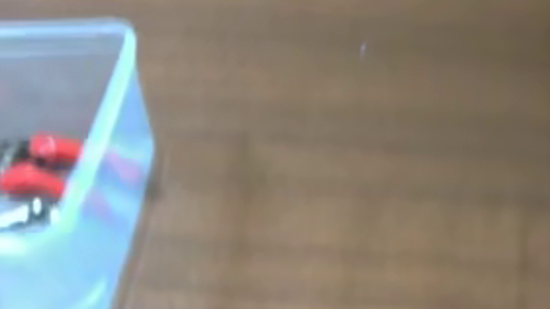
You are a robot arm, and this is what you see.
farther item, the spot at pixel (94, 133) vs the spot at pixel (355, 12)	spot at pixel (355, 12)
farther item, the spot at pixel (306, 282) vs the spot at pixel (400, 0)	spot at pixel (400, 0)
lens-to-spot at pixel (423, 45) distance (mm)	560
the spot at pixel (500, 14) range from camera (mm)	579
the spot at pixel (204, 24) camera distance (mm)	622
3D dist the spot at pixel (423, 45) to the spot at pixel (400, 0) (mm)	76
